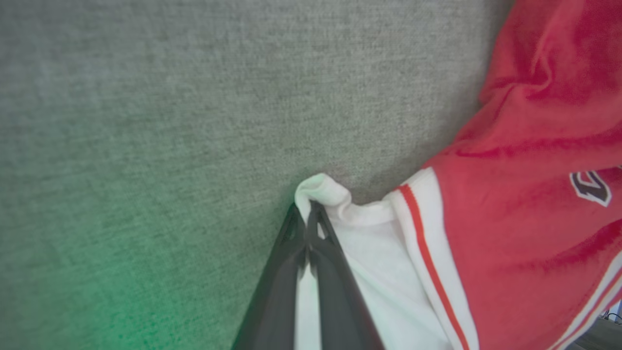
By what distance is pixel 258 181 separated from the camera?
0.075 m

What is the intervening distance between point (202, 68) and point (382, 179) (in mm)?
69

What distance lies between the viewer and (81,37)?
53 mm

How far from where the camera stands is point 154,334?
77mm

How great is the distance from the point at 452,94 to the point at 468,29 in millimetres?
24

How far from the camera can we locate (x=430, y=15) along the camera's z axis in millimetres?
81

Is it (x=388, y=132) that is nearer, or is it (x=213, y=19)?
(x=213, y=19)

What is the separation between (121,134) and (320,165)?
5.7 centimetres

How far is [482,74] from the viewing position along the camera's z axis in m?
0.094

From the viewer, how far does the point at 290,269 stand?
0.069 m

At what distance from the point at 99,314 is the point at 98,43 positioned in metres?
0.077

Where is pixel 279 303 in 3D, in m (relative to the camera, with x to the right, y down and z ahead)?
(-0.008, 0.030, 0.061)

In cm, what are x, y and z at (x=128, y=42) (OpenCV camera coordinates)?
(-4.5, -3.5, 5.6)

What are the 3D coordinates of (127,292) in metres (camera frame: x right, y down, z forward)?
(-0.057, 0.033, 0.071)

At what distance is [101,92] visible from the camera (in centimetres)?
5.7

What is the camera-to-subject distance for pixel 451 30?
8.5cm

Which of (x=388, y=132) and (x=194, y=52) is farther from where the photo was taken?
(x=388, y=132)

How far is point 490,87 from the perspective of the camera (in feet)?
0.311

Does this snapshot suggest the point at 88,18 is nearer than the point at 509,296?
Yes

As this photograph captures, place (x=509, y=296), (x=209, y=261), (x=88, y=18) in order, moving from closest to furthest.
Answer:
(x=88, y=18) < (x=209, y=261) < (x=509, y=296)

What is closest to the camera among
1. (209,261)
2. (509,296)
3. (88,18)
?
(88,18)

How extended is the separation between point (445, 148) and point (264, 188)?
7.6 centimetres

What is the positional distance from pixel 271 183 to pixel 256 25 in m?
0.045
